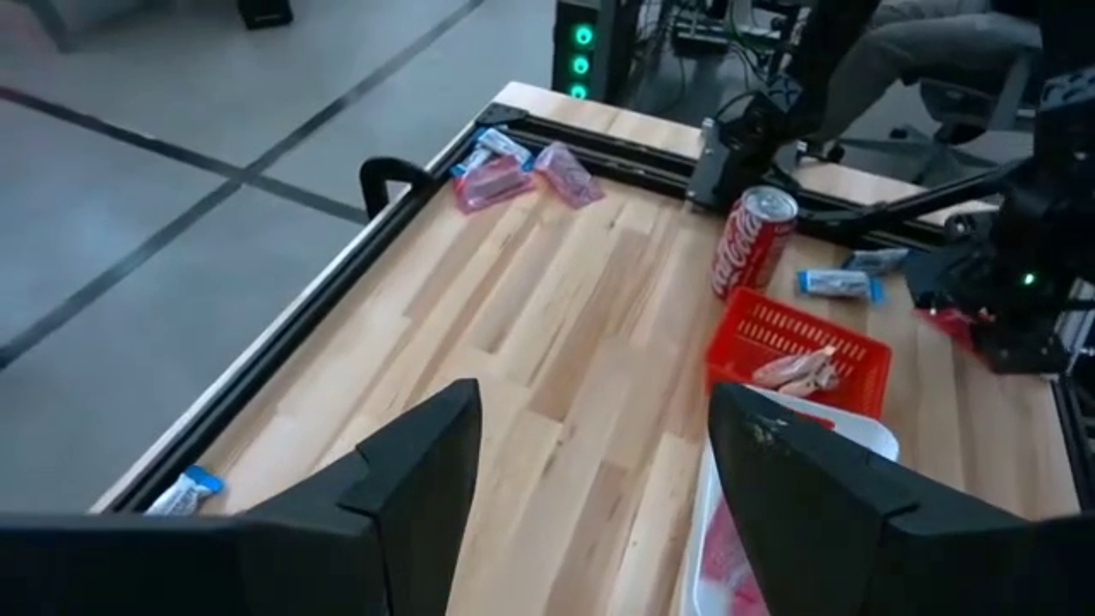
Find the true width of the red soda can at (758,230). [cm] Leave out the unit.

6.1

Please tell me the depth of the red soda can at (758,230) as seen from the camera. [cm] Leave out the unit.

53.8

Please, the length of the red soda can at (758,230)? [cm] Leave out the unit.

11.6

